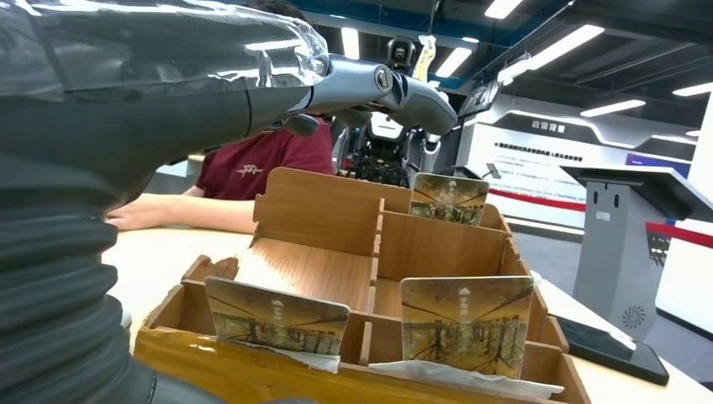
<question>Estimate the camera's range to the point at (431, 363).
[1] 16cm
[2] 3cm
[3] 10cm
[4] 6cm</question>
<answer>1</answer>
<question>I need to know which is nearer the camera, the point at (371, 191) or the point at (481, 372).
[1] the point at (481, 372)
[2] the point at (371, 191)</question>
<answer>1</answer>
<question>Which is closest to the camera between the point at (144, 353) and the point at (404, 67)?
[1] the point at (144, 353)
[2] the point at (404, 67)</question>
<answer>1</answer>
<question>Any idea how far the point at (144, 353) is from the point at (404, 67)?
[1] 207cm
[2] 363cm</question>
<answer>1</answer>
